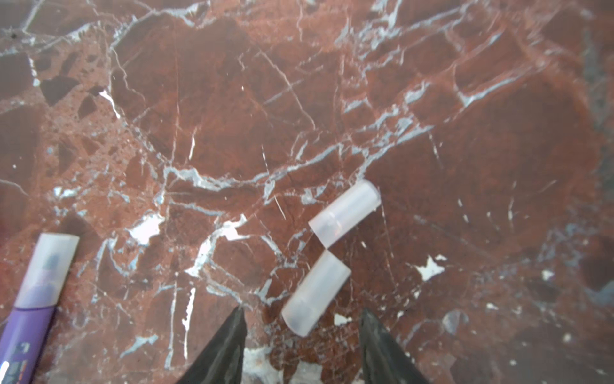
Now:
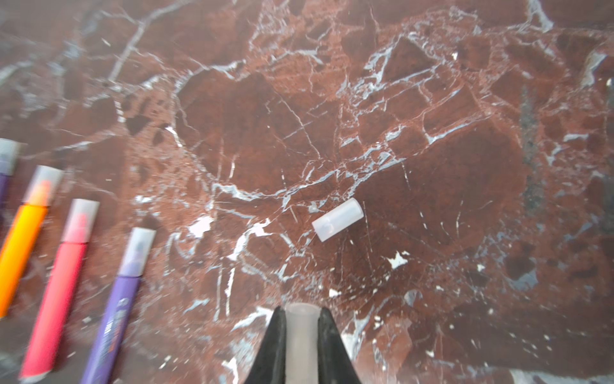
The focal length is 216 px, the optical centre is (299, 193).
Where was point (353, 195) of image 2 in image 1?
[363, 178]
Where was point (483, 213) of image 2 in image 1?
[544, 198]
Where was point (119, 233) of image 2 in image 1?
[28, 241]
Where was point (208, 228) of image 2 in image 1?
[157, 230]
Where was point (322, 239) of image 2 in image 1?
[322, 242]
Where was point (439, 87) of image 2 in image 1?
[472, 32]
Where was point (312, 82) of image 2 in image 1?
[302, 28]
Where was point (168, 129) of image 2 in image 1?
[102, 94]
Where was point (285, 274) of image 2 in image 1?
[269, 294]
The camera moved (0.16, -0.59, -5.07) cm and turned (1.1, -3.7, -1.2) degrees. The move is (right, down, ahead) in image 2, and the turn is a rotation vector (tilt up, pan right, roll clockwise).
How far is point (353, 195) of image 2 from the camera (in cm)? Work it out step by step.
Same point in image 1: (363, 178)
Lens distortion: small
Without the rotation = (363, 178) rotated by (-1.1, 3.7, 1.2) degrees = (379, 183)
Parallax in x = 379 − 353 = 26 px
Pixels from centre = 379 − 299 = 80 px
Depth = (focal length × move right − pixels from centre × move ahead) ÷ parallax = (216 × 0.16 − 80 × (-5.07)) ÷ 26 = (34.56 − (-405.6)) ÷ 26 = 440.16 ÷ 26 = 16.9 cm
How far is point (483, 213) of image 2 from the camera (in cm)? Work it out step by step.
Same point in image 1: (544, 198)
Lens distortion: small
Without the rotation = (544, 198) rotated by (-1.1, 3.7, 1.2) degrees = (578, 208)
Parallax in x = 578 − 483 = 95 px
Pixels from centre = 578 − 299 = 279 px
Depth = (focal length × move right − pixels from centre × move ahead) ÷ parallax = (216 × 0.16 − 279 × (-5.07)) ÷ 95 = (34.56 − (-1414.53)) ÷ 95 = 1449.09 ÷ 95 = 15.3 cm
